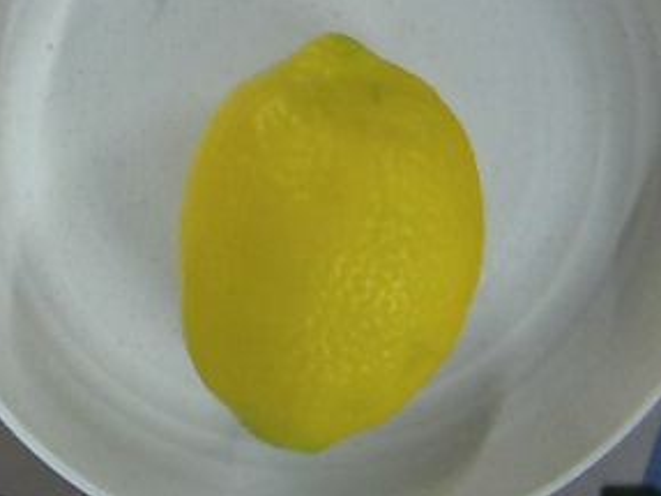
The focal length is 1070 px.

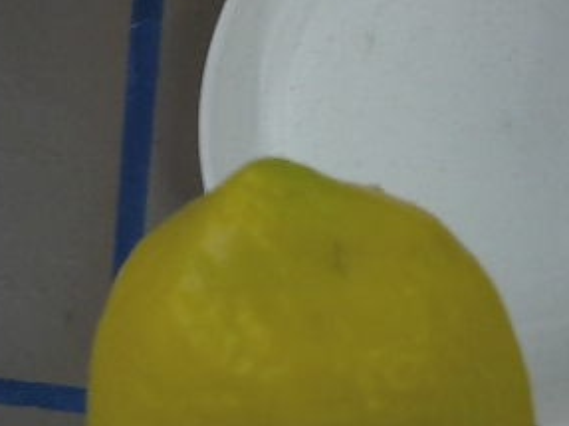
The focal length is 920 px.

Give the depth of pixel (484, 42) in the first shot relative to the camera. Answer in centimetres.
26.9
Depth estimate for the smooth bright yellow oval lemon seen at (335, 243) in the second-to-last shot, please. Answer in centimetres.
21.0
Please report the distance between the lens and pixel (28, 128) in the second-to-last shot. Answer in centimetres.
25.2
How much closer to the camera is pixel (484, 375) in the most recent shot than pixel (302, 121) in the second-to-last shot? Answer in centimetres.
7.5
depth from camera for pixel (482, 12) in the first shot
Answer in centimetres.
26.7
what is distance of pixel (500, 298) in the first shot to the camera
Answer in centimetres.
28.6
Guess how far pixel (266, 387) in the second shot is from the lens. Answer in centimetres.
12.8
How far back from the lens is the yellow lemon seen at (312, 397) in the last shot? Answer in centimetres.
12.7
